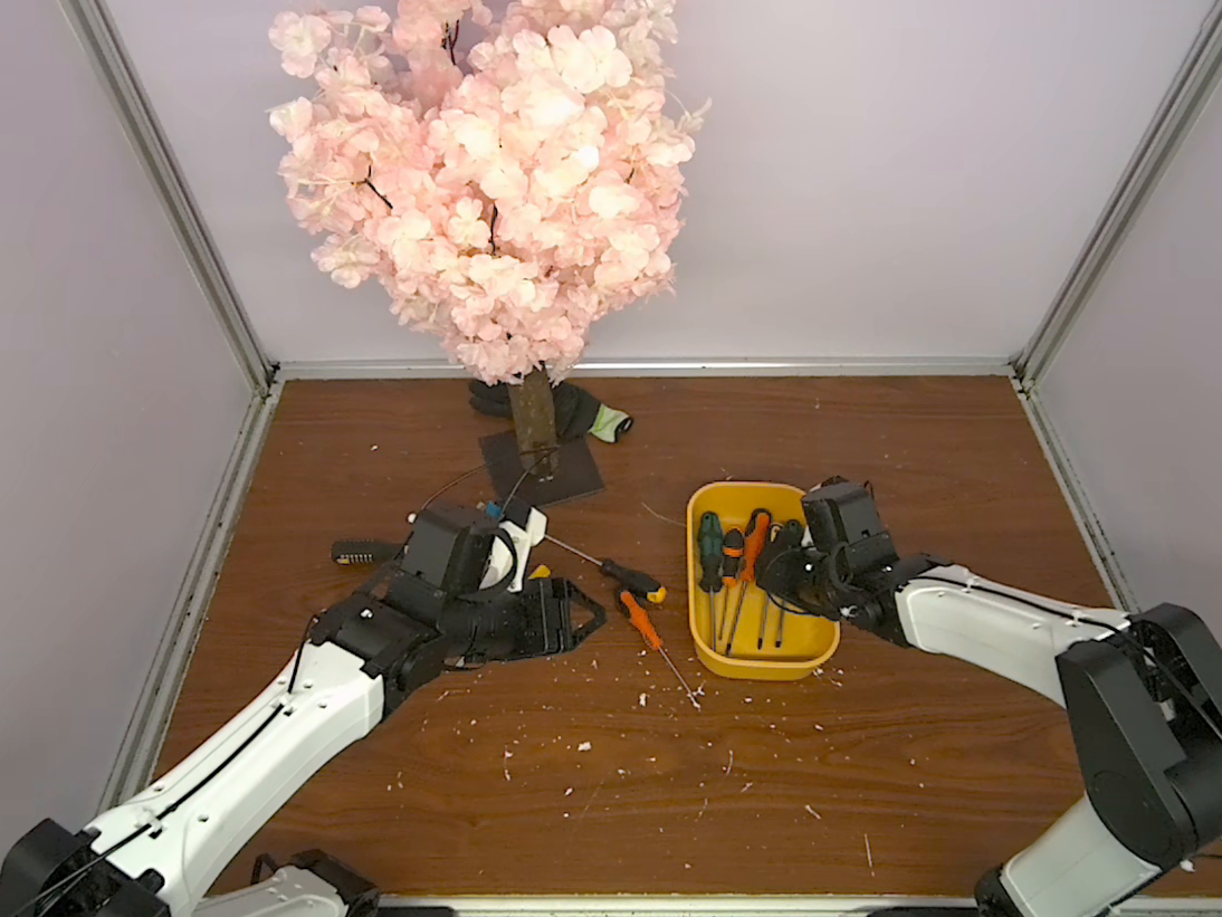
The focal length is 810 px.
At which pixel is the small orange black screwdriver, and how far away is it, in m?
(732, 551), 1.003 m
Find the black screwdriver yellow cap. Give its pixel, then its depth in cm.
(657, 595), 96.6 cm
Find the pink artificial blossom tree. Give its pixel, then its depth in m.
(509, 168), 0.623 m
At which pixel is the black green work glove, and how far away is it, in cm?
(579, 414), 115.7 cm
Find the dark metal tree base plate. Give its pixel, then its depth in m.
(574, 474), 1.113 m
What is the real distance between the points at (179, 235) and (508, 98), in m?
0.670
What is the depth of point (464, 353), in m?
0.832
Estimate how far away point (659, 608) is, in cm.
97.5
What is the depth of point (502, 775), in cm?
85.8
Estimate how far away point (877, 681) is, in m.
0.914
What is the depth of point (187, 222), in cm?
103.8
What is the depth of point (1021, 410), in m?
1.201
